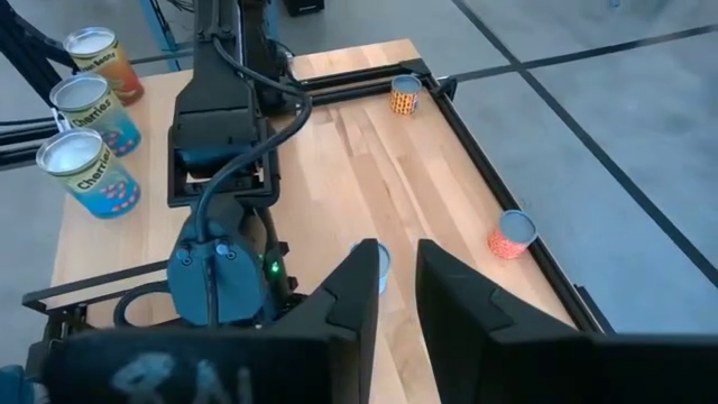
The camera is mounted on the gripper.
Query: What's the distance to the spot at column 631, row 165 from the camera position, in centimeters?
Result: 189.3 centimeters from the camera.
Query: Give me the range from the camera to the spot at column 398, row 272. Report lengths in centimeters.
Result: Estimated at 60.4 centimeters.
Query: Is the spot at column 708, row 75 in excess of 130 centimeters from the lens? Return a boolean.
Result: true
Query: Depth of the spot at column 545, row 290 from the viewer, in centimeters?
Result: Its depth is about 58.9 centimeters.
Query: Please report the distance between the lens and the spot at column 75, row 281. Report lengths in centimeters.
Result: I'd say 42.7 centimeters.
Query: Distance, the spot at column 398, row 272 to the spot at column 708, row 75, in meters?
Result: They're about 2.997 meters apart.
